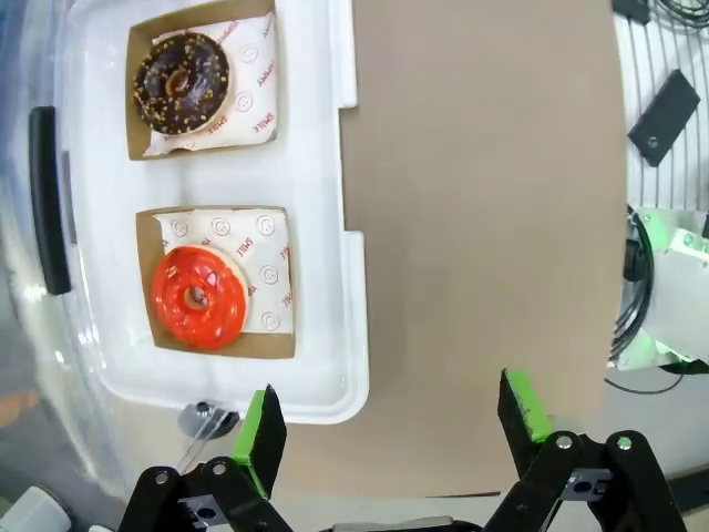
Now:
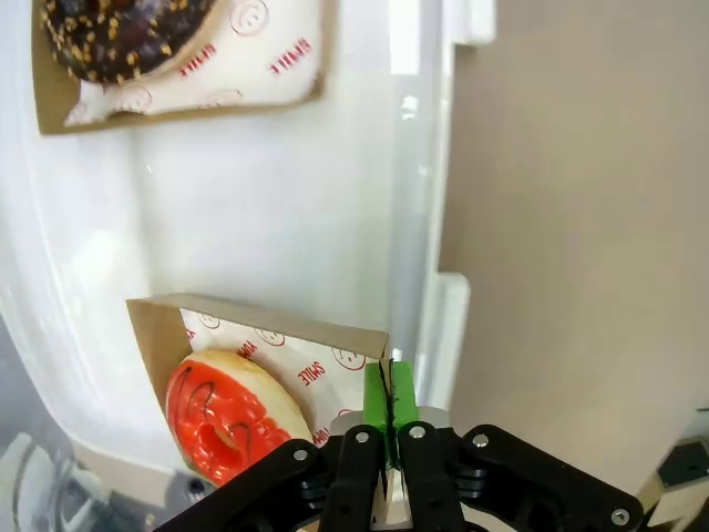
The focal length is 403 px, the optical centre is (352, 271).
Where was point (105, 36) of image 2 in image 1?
[173, 108]
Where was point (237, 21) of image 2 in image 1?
[237, 104]
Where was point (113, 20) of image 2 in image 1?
[177, 101]
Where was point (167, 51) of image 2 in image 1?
[204, 118]
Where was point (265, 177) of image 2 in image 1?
[252, 186]
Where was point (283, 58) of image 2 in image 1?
[260, 122]
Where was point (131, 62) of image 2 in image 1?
[186, 123]
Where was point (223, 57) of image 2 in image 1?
[230, 122]
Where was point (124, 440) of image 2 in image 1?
[149, 385]
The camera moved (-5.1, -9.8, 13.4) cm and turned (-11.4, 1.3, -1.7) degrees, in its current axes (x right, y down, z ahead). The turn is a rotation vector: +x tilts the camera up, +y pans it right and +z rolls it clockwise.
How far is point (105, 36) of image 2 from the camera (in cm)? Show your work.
Match in image 1: (173, 108)
Lens distortion: too large to triangulate
Depth by eye ≈ 11.8 cm
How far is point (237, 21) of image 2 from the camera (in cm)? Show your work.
Match in image 1: (237, 104)
Lens distortion: too large to triangulate
Depth by eye ≈ 14.3 cm
